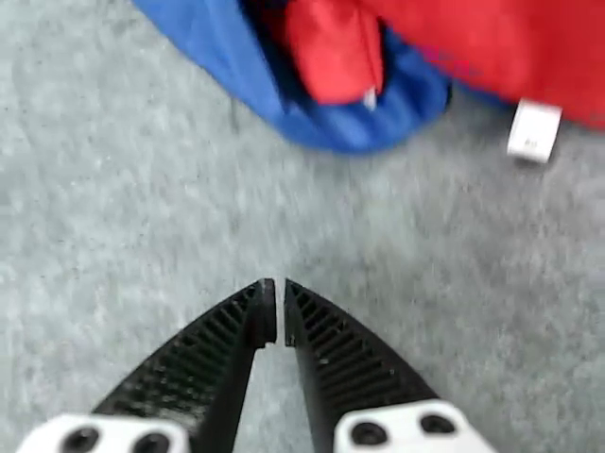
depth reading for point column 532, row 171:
14.0cm
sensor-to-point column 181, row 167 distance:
15.8cm
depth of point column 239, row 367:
10.2cm
